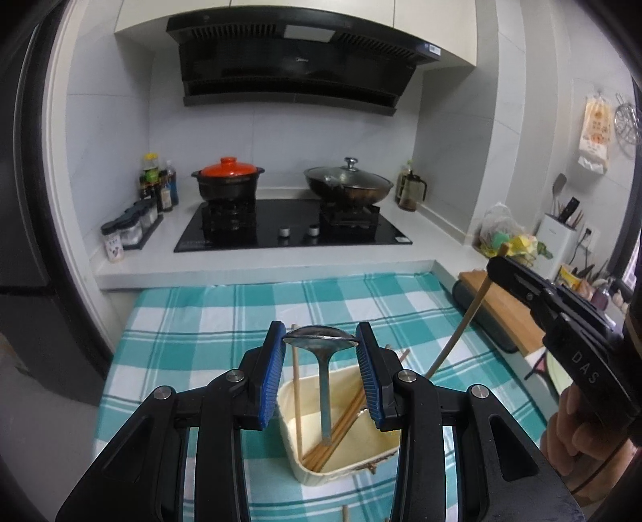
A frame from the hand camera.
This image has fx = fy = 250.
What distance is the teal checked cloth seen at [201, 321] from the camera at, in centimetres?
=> Maybe 48 cm.
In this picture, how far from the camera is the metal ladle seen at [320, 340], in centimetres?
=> Estimated at 11 cm.
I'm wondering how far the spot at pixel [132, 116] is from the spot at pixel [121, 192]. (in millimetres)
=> Close to 296 mm.
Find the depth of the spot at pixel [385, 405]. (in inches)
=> Its depth is about 3 in.
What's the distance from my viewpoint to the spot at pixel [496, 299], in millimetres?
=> Looks like 513 mm.
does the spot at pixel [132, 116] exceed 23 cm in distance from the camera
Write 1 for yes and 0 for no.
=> 1
